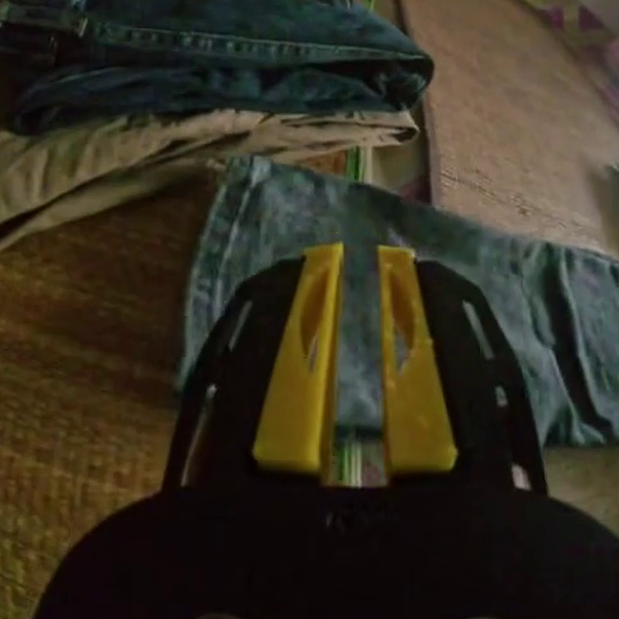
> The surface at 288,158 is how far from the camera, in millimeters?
Roughly 353 millimeters from the viewpoint.
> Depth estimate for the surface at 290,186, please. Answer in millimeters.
I'd estimate 334 millimeters.
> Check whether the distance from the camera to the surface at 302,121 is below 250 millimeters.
Nope.
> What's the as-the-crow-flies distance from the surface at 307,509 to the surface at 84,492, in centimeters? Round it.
Around 26 centimeters, point to point.
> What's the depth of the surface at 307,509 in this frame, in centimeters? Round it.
6 centimeters, roughly.
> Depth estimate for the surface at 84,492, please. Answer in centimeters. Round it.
It's 22 centimeters away.
